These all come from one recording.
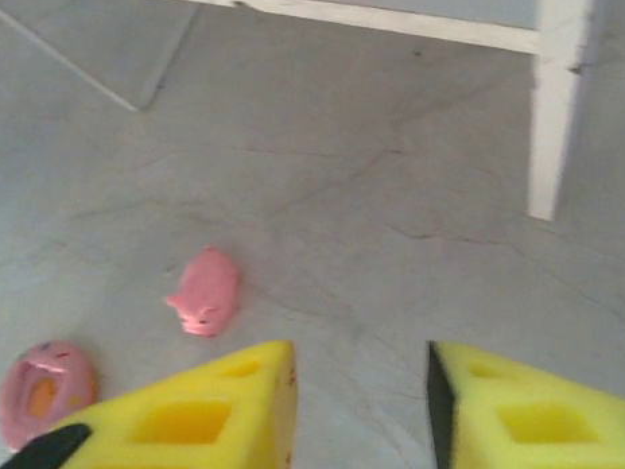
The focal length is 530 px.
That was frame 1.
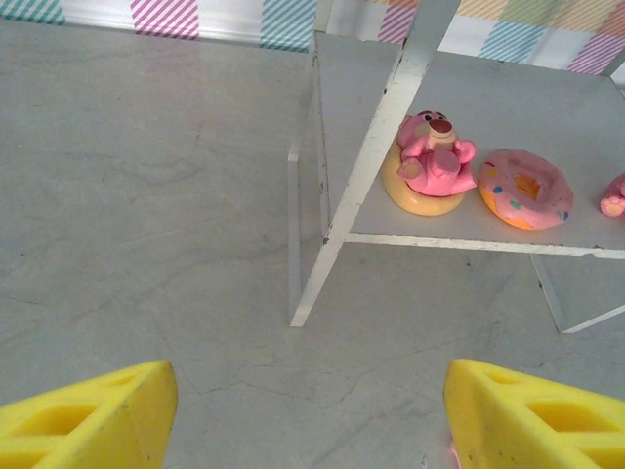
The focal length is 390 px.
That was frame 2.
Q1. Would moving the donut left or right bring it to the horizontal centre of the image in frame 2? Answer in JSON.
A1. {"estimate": "left"}

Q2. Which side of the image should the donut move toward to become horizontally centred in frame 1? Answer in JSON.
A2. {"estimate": "right"}

